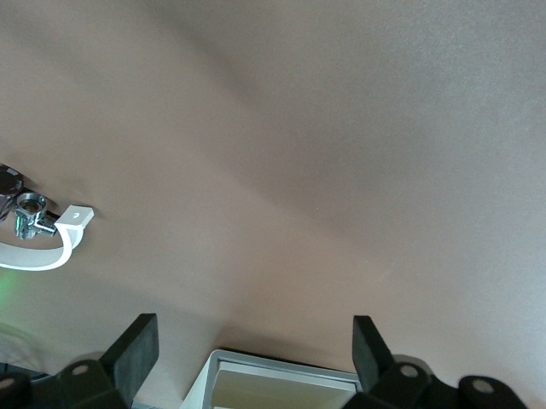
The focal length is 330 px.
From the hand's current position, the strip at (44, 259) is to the left.
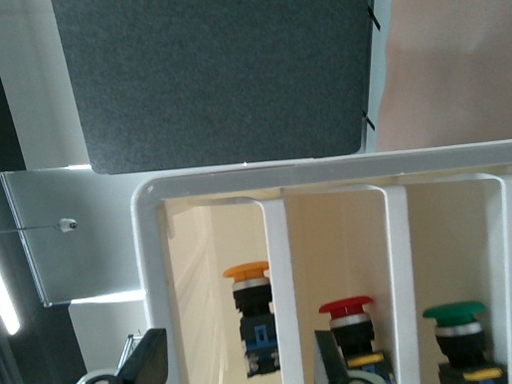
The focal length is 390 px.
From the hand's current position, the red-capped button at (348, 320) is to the right.
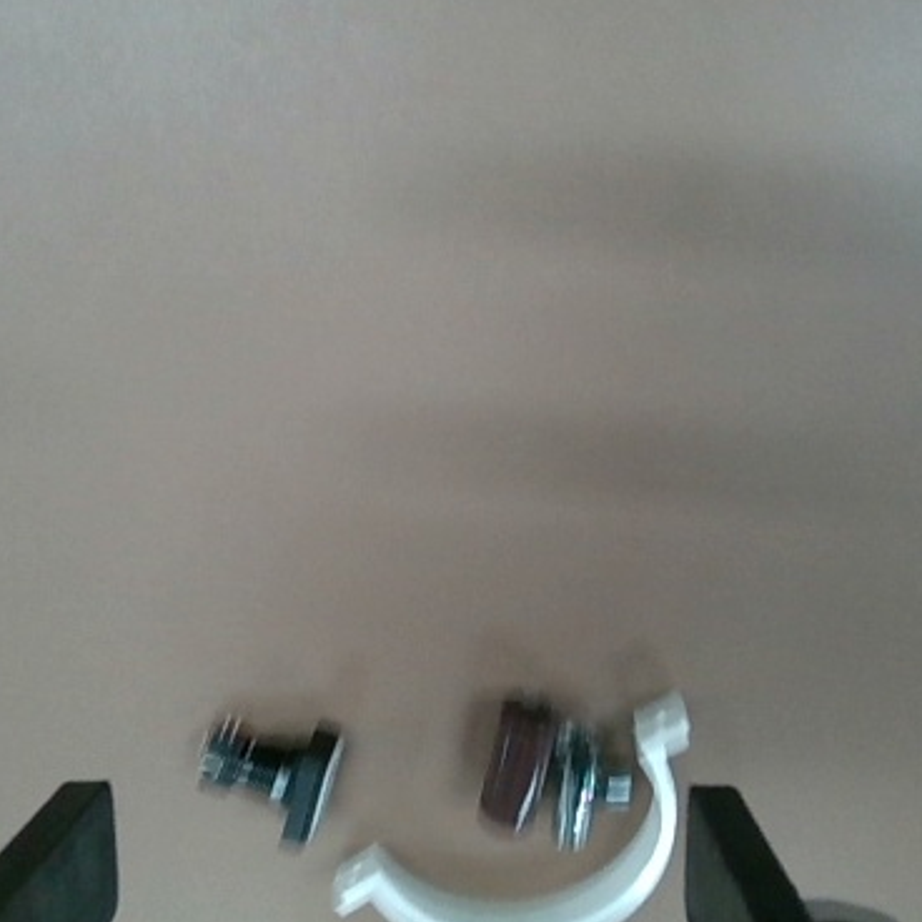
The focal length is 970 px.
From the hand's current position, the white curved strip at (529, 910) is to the right.
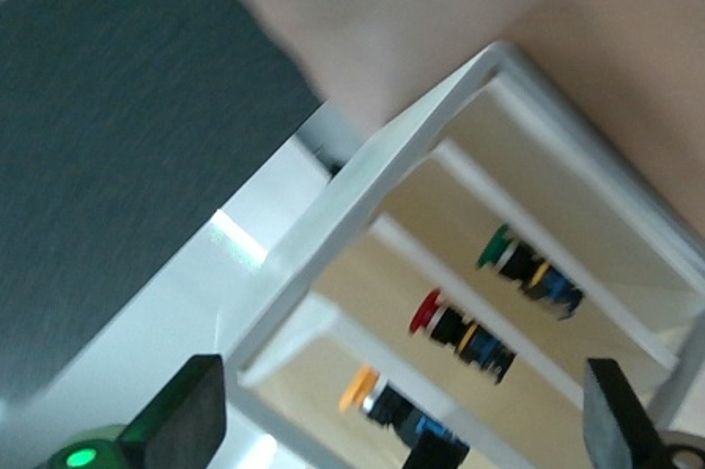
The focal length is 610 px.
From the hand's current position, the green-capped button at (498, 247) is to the right.
